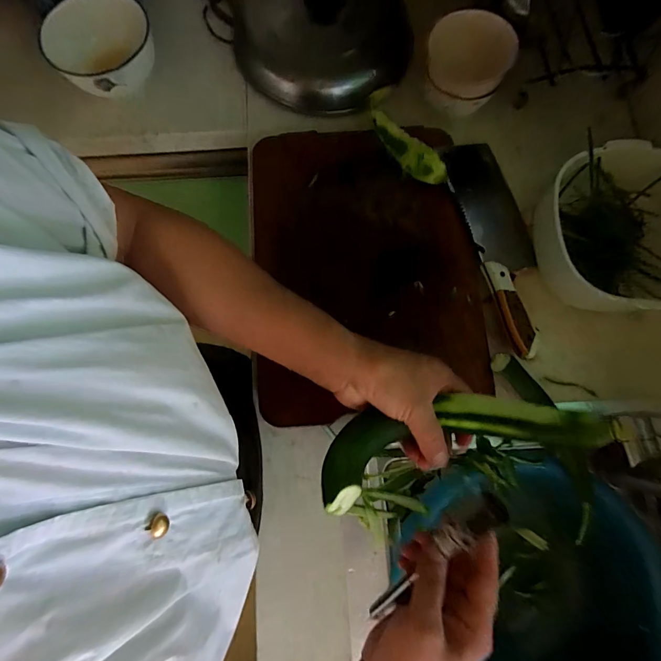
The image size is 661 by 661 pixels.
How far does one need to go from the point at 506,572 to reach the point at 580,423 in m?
0.385

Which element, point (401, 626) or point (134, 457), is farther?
point (401, 626)

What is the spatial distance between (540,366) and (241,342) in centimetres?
38.7

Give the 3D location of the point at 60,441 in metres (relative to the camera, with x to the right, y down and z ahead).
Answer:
(-0.112, 0.046, 0.155)

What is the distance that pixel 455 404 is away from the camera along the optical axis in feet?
0.939

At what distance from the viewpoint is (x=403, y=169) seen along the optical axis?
500 millimetres

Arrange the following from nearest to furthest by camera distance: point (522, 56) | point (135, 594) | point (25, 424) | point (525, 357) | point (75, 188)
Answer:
point (25, 424)
point (135, 594)
point (75, 188)
point (525, 357)
point (522, 56)

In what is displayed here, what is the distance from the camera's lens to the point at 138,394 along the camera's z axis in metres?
0.190

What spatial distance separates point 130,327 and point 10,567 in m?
0.109

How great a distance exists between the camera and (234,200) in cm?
66.9

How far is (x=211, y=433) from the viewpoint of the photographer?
0.229 meters

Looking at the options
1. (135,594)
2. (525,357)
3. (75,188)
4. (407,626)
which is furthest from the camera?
(525,357)

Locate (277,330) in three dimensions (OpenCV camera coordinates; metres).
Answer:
(-0.040, 0.000, 0.284)

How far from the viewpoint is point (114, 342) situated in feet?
0.615

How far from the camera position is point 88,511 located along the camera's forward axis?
16.4 cm

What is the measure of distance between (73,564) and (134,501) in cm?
3.1

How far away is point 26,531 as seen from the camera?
14.3 cm

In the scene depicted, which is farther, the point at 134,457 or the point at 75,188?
the point at 75,188

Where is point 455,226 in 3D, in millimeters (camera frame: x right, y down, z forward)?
(165, -138, 497)

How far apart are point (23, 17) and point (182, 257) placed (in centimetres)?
60.6

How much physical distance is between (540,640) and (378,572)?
0.283m

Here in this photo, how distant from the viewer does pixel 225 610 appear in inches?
9.28

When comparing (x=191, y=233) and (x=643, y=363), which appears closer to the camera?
(x=191, y=233)
